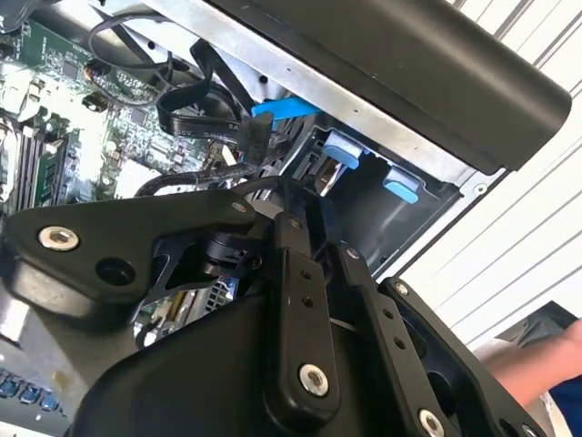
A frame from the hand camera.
Q1. So how far away from us is pixel 330,66 in this picture? A rough figure will do. Reply in plain English.
A1. The range from the camera to pixel 330,66 is 12 cm.

Q2. Find the distance between the black connector at 250,136 and the camera. A rough figure will do. Reply in plain English.
A2. The camera is separated from the black connector at 250,136 by 11 cm.

Q3. Given pixel 246,256 and pixel 341,119, return the one farther from the camera. Reply in plain English.
A3. In this photo, of pixel 246,256 and pixel 341,119, the more distant one is pixel 341,119.

Q4. How far does the camera sit from pixel 334,406? A rough figure will do. Reply in plain English.
A4. The camera sees pixel 334,406 at a depth of 6 cm.

Q5. The black connector at 250,136 from pixel 31,61, distance? A rough figure will do. Reply in plain English.
A5. Measured point to point, the black connector at 250,136 and pixel 31,61 are 28 cm apart.

